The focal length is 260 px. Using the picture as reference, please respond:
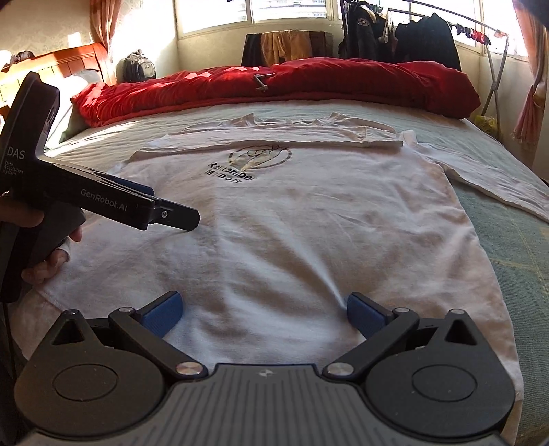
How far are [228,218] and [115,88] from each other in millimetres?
1466

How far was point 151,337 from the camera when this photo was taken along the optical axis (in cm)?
7.0

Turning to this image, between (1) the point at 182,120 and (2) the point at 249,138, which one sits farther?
(1) the point at 182,120

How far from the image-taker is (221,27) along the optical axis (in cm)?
190.4

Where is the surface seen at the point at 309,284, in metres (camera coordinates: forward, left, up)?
(0.150, -0.026, -0.029)

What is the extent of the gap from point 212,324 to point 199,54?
285.2 cm

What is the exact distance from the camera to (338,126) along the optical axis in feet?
1.374

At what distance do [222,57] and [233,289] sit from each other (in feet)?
8.859

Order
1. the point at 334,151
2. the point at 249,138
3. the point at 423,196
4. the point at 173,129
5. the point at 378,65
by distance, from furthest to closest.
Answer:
the point at 378,65
the point at 173,129
the point at 249,138
the point at 334,151
the point at 423,196

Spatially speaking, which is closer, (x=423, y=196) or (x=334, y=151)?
(x=423, y=196)

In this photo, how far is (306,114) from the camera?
53.0cm

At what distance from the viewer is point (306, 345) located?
122 mm

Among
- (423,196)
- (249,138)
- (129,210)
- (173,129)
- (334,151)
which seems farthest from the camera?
(173,129)

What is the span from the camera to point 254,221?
20.2 cm

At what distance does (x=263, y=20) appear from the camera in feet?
5.933

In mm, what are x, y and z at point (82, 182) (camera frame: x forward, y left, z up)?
(123, 111, 33)

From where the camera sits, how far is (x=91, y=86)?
0.953 metres

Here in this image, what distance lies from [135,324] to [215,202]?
165mm

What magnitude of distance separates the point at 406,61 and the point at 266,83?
1776 millimetres

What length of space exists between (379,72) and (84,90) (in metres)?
1.376

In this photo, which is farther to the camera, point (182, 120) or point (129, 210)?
point (182, 120)

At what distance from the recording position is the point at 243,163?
0.295 meters

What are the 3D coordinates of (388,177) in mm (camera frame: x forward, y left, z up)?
(247, -131, 63)
